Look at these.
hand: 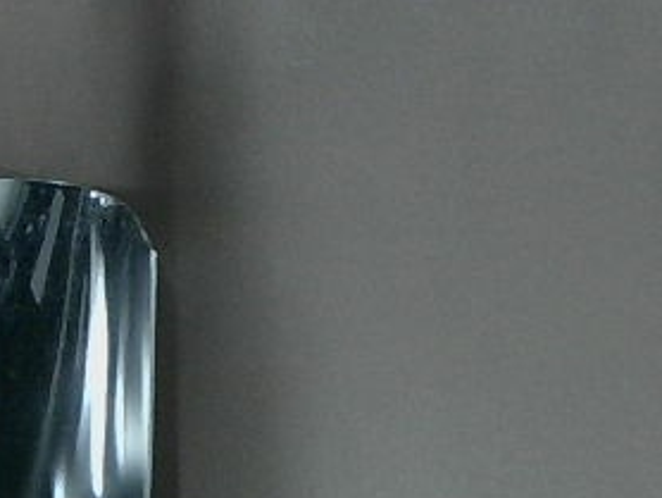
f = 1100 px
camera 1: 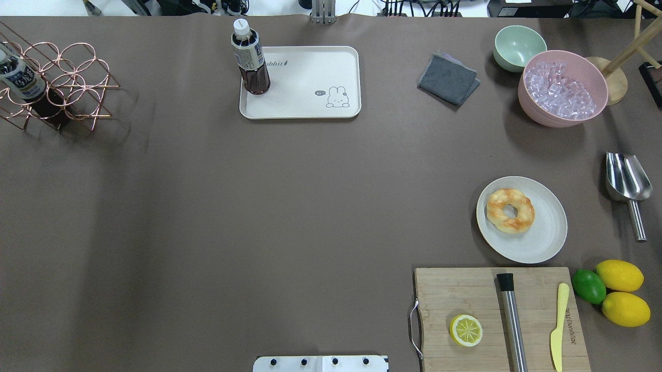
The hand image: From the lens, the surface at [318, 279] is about 12 inches away.
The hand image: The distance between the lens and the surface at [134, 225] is 12 inches.
